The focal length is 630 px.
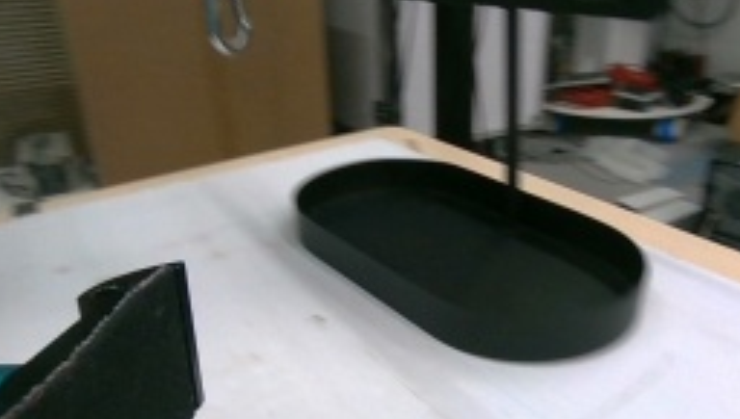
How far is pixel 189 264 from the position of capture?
472 millimetres

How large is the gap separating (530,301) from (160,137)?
1794 mm

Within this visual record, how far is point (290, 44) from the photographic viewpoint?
209.5 centimetres

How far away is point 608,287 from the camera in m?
0.404

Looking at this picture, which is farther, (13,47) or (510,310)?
(13,47)

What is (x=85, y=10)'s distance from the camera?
181.9 centimetres

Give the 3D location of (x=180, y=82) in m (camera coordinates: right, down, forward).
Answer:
(-0.560, -0.375, 1.970)

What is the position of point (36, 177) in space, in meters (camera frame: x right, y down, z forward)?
(-1.096, -0.099, 2.187)

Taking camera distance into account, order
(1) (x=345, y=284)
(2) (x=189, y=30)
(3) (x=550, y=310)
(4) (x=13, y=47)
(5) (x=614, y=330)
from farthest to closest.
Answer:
(4) (x=13, y=47), (2) (x=189, y=30), (1) (x=345, y=284), (3) (x=550, y=310), (5) (x=614, y=330)

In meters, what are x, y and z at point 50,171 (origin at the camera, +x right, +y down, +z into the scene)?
(-1.055, -0.119, 2.199)

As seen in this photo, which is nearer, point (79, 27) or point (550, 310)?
point (550, 310)

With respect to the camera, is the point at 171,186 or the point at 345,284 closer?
the point at 345,284

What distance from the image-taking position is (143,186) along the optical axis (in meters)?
0.675

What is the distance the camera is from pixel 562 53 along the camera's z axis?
9.775ft

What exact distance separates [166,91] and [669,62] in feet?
7.787

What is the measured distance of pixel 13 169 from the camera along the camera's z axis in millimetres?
2200

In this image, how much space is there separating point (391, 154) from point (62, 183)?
1.854 m

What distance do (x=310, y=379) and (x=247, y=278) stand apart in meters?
0.130

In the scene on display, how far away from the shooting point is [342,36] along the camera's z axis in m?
2.456

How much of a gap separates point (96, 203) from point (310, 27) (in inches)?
63.88

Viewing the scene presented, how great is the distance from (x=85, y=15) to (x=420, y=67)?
3.029 feet

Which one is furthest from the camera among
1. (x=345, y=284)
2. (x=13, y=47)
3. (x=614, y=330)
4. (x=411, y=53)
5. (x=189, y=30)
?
(x=13, y=47)

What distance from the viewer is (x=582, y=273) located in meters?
0.423
